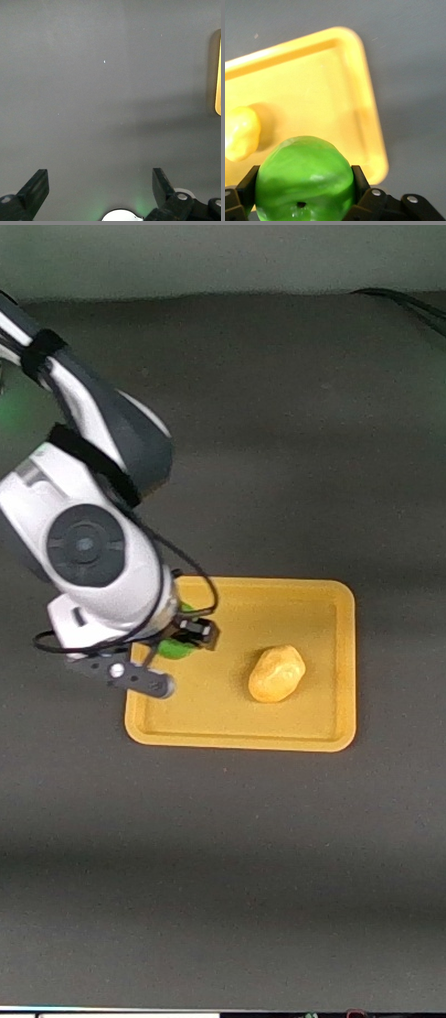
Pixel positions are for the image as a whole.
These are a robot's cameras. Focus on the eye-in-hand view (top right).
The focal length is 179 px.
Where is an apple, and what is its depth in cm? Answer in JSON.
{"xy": [304, 176], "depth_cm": 11.8}
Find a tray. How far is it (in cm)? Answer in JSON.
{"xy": [318, 88], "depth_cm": 29.1}
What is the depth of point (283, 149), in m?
0.13
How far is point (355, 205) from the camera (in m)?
0.09
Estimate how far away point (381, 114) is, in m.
0.30
